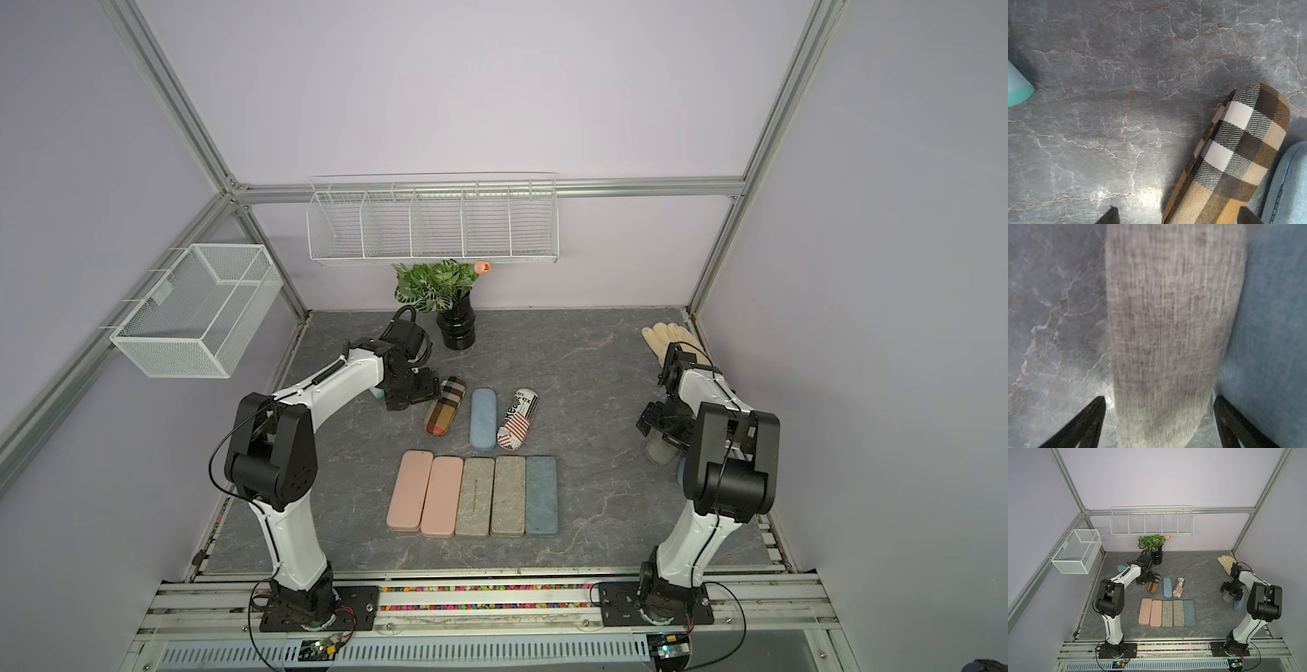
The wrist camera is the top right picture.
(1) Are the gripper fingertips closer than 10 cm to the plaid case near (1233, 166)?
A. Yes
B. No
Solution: A
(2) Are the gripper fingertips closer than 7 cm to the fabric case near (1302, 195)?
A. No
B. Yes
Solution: A
